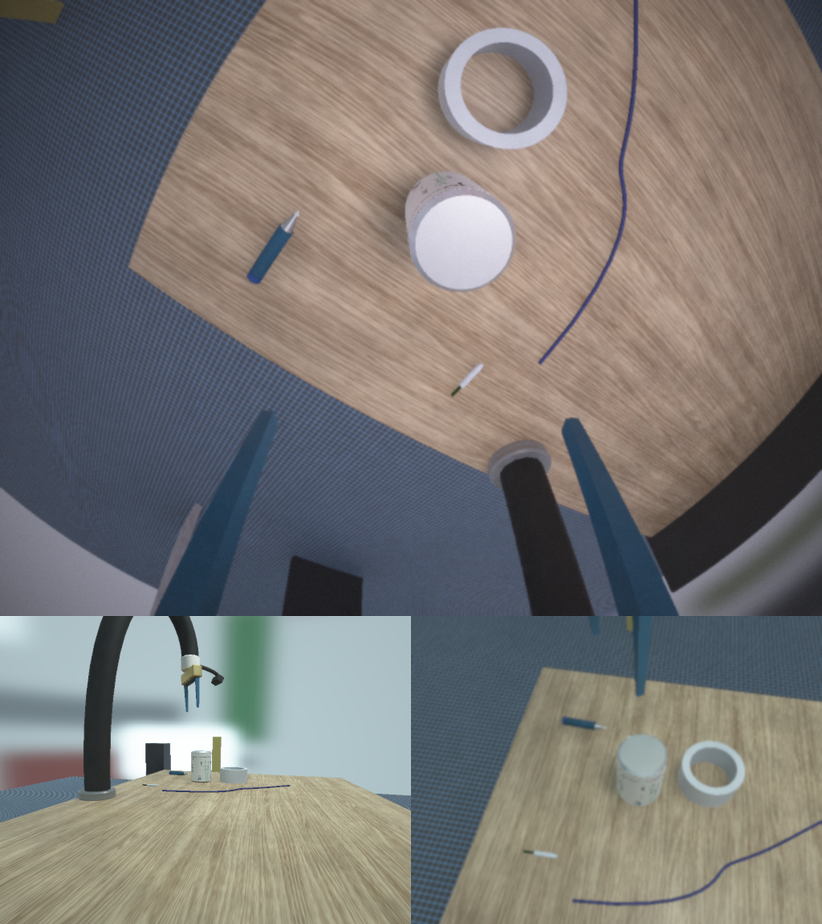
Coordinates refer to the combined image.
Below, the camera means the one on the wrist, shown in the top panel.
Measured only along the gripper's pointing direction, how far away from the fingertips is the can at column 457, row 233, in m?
Around 0.148 metres.

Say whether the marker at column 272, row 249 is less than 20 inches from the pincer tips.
Yes.

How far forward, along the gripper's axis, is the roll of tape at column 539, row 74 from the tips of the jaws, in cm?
Around 24.2 centimetres.

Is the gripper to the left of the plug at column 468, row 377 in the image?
Yes.

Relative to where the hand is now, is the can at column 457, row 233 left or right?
Right.

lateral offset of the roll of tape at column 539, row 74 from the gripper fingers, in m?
Right 0.101 metres.

